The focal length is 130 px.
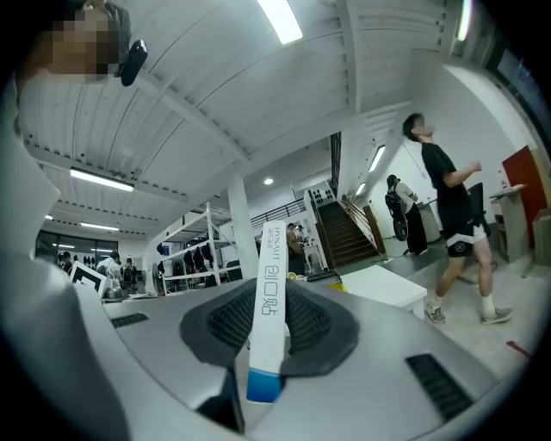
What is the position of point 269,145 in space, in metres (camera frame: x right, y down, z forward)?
(-0.089, -1.278, 2.152)

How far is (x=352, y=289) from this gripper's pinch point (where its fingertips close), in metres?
0.768

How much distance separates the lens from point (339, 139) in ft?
10.143

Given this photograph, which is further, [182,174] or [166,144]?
[182,174]

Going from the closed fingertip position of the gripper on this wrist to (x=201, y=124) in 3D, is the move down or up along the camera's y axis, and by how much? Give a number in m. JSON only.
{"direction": "up", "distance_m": 1.249}

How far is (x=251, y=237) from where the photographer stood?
7.056ft

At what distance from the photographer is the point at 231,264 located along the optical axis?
2.213 m

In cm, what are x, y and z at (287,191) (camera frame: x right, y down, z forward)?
(94.8, -177.6, 873.9)

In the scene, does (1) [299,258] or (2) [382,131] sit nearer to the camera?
(1) [299,258]

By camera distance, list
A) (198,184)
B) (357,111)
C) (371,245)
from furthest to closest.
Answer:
1. (371,245)
2. (198,184)
3. (357,111)

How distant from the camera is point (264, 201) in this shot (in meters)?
9.033

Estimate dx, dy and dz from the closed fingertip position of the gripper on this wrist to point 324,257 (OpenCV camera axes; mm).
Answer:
(1341, 1021, 3160)

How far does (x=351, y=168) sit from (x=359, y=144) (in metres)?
1.088

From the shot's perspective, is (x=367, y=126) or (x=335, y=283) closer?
(x=335, y=283)

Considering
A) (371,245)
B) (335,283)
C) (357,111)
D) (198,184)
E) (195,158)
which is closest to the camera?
(335,283)

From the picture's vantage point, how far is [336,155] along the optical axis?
4.128m

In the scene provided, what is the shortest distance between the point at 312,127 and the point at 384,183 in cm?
332.8

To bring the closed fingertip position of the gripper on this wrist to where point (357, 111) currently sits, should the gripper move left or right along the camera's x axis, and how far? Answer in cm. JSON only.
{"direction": "right", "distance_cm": 132.2}

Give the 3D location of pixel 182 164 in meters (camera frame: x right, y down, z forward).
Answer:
(-1.697, -0.975, 2.022)

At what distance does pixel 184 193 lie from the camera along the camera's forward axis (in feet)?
9.324

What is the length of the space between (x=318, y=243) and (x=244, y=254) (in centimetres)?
221.1

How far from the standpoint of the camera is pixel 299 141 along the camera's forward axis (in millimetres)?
1951

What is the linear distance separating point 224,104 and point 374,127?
2.977 m

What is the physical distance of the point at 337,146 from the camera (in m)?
3.601

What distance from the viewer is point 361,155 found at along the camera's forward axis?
9.796 feet

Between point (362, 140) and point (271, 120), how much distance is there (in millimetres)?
2248

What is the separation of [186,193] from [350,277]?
3.571m
